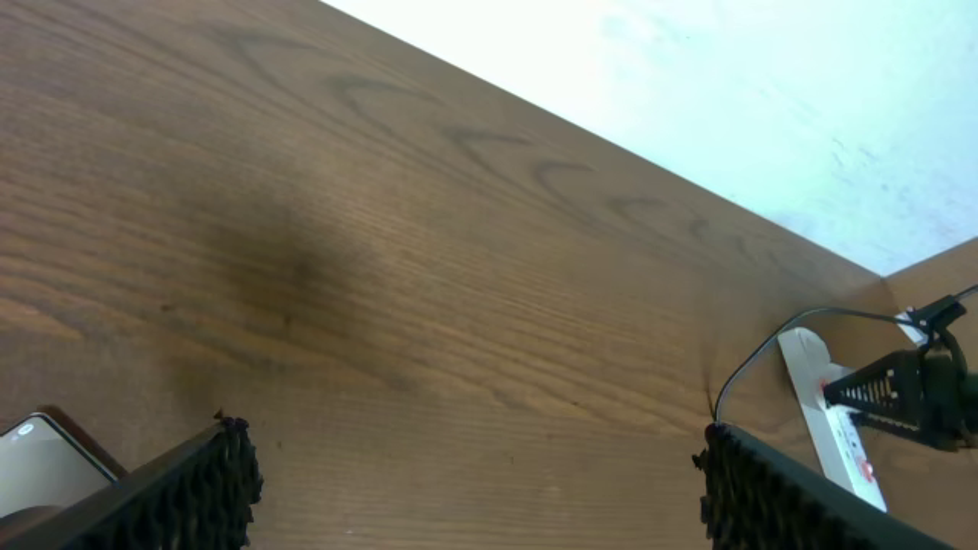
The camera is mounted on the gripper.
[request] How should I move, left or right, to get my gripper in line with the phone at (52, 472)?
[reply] Left.
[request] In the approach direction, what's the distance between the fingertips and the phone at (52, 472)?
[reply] 0.082 metres.
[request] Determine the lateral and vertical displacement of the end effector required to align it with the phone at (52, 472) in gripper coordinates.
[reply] Left 0.189 metres, then down 0.098 metres.
